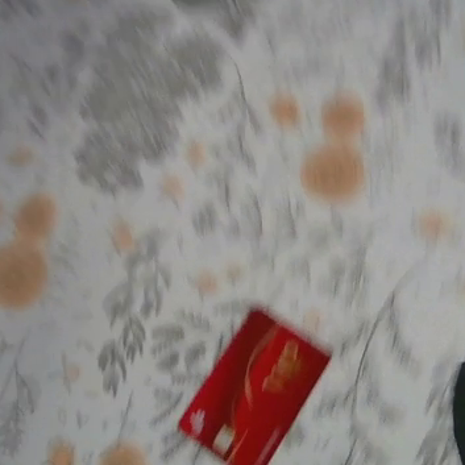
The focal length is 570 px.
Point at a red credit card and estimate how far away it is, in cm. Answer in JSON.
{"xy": [268, 370], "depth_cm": 33.0}
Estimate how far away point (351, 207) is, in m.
0.355
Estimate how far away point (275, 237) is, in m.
0.358
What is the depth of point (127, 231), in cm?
37.9
